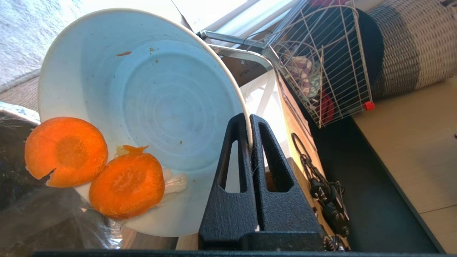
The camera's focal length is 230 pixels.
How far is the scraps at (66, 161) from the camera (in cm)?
13.8
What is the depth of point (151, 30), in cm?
12.5
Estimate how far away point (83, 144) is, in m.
0.138
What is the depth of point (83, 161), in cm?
13.7
